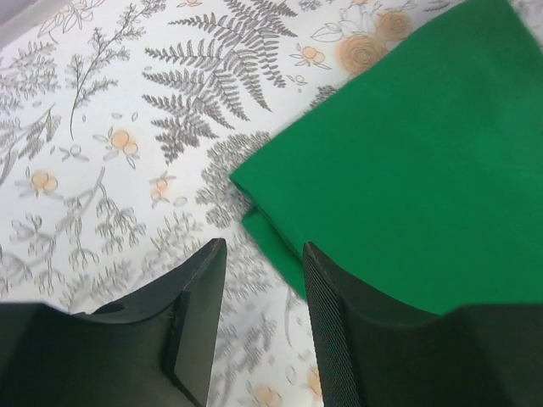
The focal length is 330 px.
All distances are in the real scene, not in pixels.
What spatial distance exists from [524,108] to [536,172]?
48 mm

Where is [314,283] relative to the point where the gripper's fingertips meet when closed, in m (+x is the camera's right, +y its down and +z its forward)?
(0.017, 0.007, -0.042)

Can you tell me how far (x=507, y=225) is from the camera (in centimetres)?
22.4

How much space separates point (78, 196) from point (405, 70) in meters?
0.244

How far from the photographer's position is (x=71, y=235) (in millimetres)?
215

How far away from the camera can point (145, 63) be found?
0.795 feet

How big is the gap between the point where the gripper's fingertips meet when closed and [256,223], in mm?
67

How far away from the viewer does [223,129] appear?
0.238m

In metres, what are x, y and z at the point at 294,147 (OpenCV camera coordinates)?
(0.020, -0.038, 0.218)

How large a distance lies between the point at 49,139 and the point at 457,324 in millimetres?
261

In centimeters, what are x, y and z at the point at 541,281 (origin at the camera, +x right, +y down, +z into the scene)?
(18.4, 5.0, 21.8)

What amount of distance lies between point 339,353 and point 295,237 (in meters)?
0.133

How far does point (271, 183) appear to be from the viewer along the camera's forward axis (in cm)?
21.0

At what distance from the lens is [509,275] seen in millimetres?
218

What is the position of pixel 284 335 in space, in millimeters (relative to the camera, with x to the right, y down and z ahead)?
(13, 84, 216)

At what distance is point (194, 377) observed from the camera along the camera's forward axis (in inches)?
3.45

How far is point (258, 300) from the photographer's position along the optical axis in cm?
21.9

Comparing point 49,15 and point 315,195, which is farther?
point 49,15

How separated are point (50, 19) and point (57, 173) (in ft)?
0.389

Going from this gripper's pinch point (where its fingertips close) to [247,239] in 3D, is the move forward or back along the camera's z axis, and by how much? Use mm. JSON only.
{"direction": "forward", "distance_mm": 76}

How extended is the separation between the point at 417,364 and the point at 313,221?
0.166 metres

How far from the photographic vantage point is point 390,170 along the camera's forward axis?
22.2 centimetres

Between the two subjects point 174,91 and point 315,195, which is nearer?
point 315,195

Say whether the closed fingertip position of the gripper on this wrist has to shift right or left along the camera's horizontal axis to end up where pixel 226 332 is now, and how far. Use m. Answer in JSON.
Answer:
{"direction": "left", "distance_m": 0.024}
